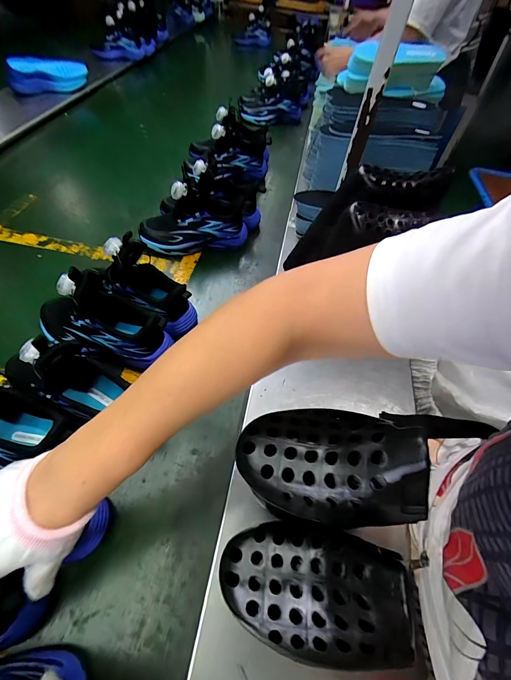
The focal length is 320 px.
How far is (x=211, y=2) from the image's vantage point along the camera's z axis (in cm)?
159.4

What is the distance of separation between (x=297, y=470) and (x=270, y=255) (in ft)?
1.66

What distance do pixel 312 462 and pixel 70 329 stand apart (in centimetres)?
40.2

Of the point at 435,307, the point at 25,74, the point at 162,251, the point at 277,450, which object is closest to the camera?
the point at 435,307

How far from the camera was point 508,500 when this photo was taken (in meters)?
0.19

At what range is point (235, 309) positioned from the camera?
232 mm

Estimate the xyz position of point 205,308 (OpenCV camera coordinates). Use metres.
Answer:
(-0.089, -0.055, 0.561)

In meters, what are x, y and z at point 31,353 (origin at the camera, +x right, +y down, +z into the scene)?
(-0.244, 0.014, 0.339)

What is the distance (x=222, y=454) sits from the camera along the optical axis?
1.353 ft

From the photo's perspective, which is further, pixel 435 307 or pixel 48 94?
pixel 48 94

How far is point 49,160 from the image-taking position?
0.96m

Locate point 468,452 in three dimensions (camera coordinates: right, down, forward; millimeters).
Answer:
(257, 136, 387)

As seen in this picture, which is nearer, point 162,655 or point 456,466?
point 162,655

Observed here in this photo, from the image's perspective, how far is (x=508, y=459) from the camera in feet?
0.64

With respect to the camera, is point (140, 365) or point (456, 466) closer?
point (456, 466)

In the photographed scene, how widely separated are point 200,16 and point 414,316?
206.1cm

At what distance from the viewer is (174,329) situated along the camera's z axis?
487 millimetres

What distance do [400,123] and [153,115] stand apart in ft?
2.76

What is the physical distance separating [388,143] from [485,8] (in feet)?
5.43

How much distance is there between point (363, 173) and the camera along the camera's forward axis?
16.06 inches

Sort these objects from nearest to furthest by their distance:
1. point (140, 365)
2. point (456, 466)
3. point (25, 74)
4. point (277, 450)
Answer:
point (277, 450) → point (456, 466) → point (140, 365) → point (25, 74)

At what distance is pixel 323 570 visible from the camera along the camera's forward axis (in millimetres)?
209

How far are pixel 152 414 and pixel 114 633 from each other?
0.848 feet
